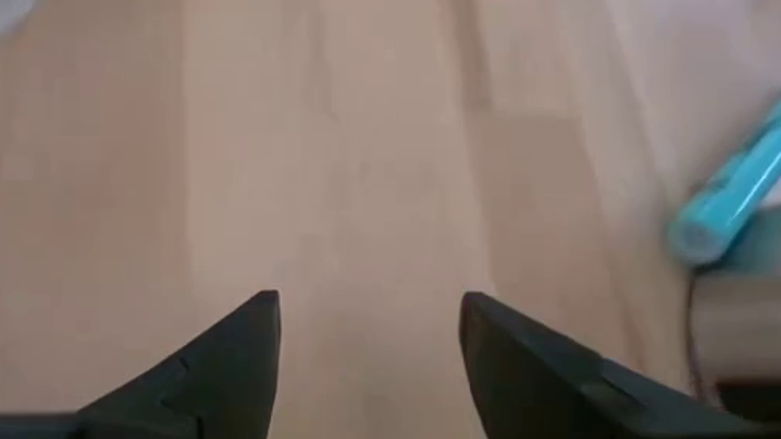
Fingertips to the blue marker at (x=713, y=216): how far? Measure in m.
0.15
